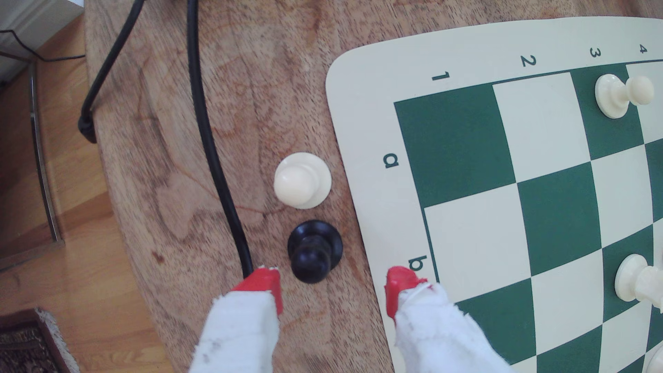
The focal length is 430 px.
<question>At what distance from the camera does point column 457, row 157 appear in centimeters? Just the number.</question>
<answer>14.1</answer>
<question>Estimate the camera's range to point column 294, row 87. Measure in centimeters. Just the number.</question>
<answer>13.9</answer>
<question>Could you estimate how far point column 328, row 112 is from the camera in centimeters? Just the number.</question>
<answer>14.0</answer>
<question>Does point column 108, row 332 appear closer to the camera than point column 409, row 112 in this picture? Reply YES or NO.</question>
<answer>NO</answer>
